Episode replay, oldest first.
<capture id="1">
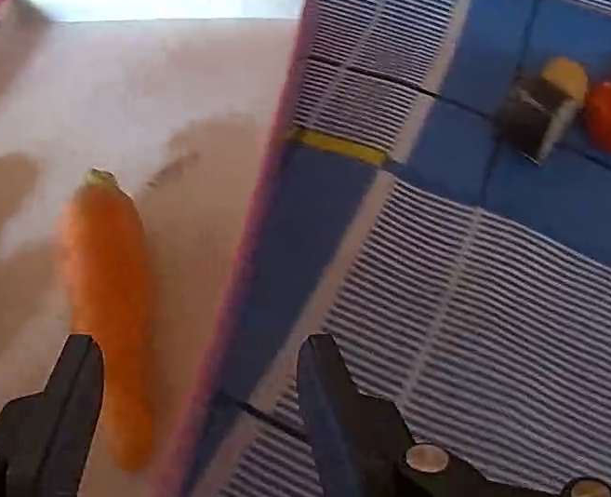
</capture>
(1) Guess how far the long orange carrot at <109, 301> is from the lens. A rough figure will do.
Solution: 170 mm
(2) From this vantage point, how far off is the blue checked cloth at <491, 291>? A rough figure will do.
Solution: 195 mm
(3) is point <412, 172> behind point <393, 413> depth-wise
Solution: yes
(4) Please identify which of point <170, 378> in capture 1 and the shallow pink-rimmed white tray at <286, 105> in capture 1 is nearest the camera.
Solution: point <170, 378> in capture 1
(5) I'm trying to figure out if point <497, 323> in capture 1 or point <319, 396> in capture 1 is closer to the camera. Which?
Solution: point <319, 396> in capture 1
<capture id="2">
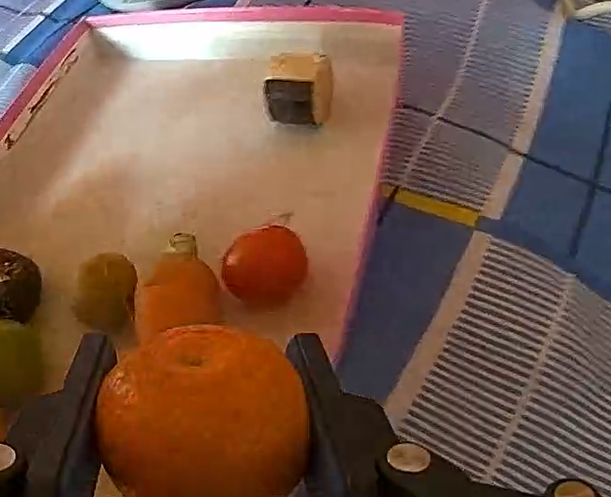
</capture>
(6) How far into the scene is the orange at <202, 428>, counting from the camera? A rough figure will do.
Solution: 85 mm
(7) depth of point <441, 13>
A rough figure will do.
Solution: 277 mm
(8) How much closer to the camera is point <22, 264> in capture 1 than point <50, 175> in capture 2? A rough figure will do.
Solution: 61 mm
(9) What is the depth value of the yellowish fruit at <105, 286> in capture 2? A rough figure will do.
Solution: 198 mm
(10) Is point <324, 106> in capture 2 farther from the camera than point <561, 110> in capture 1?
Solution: yes
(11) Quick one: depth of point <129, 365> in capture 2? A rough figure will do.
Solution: 95 mm
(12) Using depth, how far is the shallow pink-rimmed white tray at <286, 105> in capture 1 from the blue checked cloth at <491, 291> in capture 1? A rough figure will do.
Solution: 102 mm
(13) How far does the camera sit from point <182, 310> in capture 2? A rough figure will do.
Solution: 181 mm
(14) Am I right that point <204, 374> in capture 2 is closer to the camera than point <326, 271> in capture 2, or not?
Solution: yes
